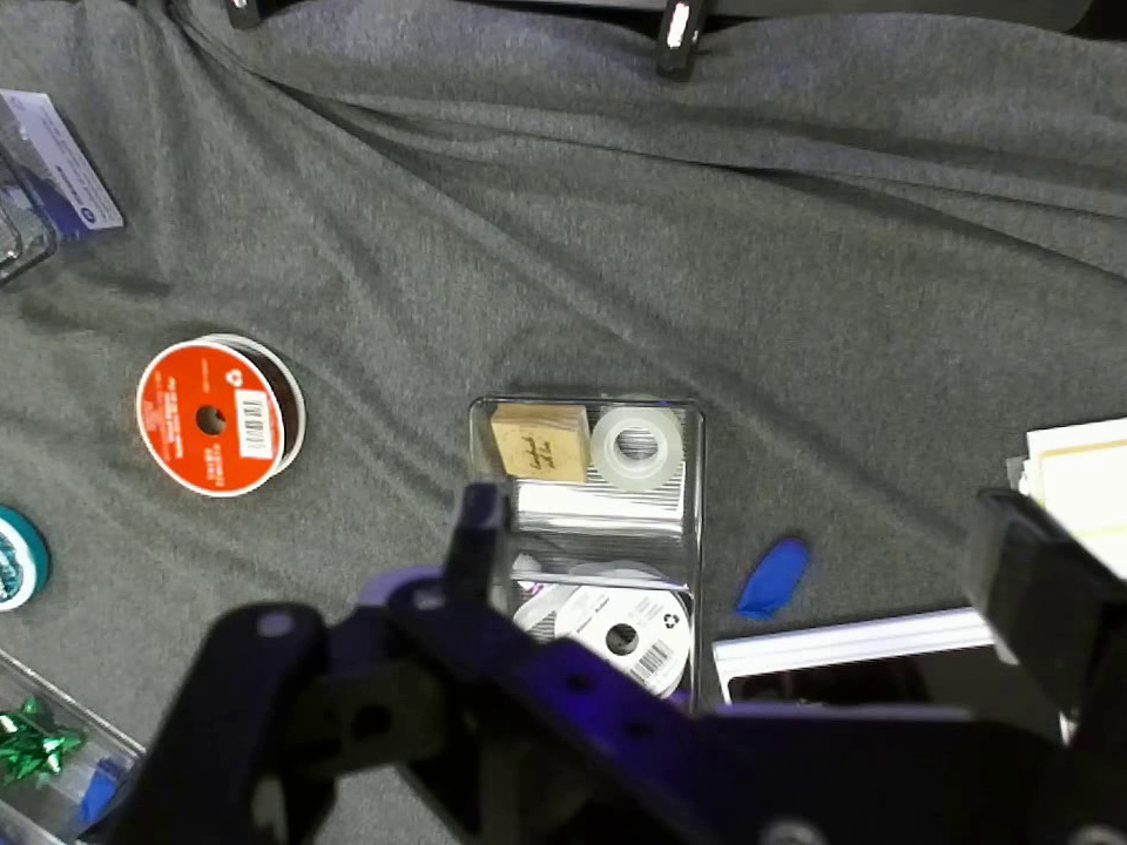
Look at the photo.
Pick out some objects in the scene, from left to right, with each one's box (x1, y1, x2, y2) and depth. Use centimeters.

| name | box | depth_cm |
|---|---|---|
| clear plastic organizer | [470, 396, 704, 704] | 53.1 |
| wooden stamp block | [490, 404, 591, 482] | 48.6 |
| white tape roll | [592, 406, 683, 493] | 51.1 |

